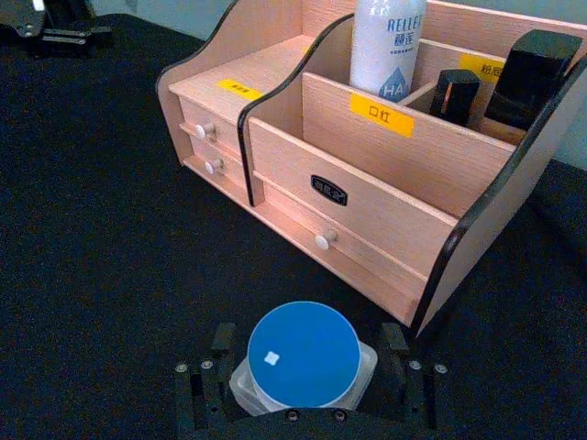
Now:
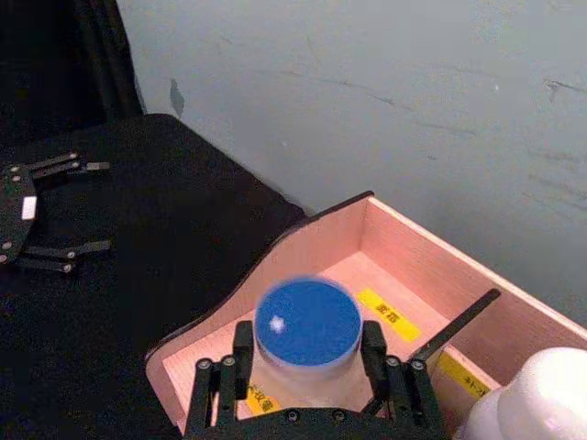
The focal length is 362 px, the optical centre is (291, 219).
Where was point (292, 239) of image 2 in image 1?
[249, 1]
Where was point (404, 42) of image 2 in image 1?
out of view
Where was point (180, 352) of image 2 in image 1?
[179, 83]
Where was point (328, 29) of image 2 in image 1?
out of view
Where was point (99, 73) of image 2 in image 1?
out of view
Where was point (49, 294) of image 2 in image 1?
[55, 123]
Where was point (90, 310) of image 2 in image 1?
[94, 126]
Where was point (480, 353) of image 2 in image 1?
hidden
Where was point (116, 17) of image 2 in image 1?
out of view
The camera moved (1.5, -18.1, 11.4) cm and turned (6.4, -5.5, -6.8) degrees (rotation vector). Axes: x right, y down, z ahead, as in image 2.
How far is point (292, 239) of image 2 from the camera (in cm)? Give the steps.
In image 1: (249, 1)
Lens distortion: small
Corrected for the turn = (249, 1) rotated by (-6.4, 5.5, 6.8) degrees = (307, 52)
Parallax in y = 52 - 239 = -187 px
Pixels from centre = 52 - 219 = -167 px
Depth = (focal length * move down - pixels from centre * move ahead) / parallax = (362 * (-18.1) - (-167) * 11.4) / (-187) = (-6552.2 - (-1903.8)) / (-187) = -4648.4 / (-187) = 24.9 cm
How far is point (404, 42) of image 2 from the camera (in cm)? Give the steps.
In image 1: out of view, so can't triangulate
Estimated depth: about 28.2 cm
